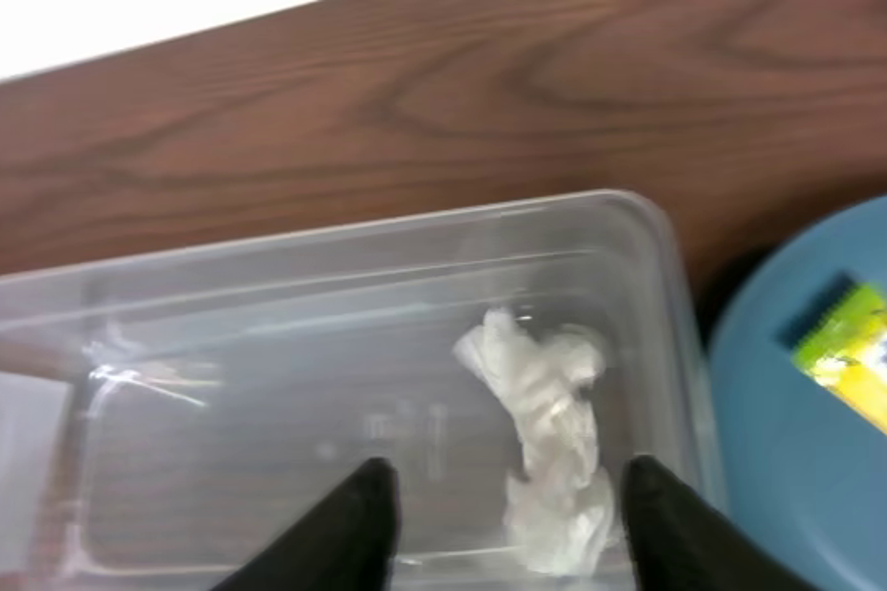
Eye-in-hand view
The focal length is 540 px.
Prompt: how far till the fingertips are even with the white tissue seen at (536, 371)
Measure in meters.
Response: 0.123

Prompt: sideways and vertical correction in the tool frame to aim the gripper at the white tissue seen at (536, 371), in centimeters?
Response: right: 1.4; down: 6.0

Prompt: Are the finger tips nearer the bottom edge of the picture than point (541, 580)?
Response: no

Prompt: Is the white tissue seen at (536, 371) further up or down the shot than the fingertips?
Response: up

